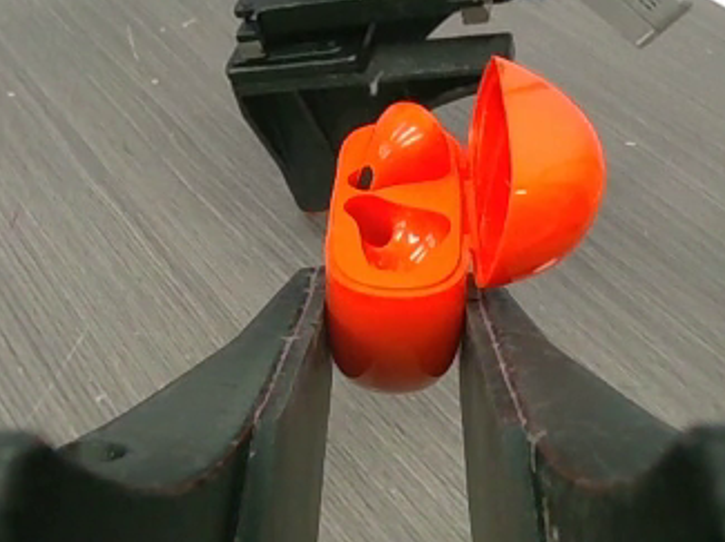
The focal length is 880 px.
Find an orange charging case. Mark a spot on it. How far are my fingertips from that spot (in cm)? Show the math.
Where the fingertips would meet: pixel (394, 291), depth: about 14.9 cm
Orange charging case: pixel (431, 210), depth: about 13.0 cm
Ahead = object depth - fingertip depth = 13.0 - 14.9 = -1.9 cm
Right of the fingertips: about 0.6 cm
Down from the fingertips: about -1.4 cm
Distance = sqrt(ahead^2 + right^2 + down^2) = sqrt((-1.9)^2 + 0.6^2 + (-1.4)^2) = 2.4 cm
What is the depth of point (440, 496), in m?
0.309
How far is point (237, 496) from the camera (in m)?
0.070
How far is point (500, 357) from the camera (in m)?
0.102
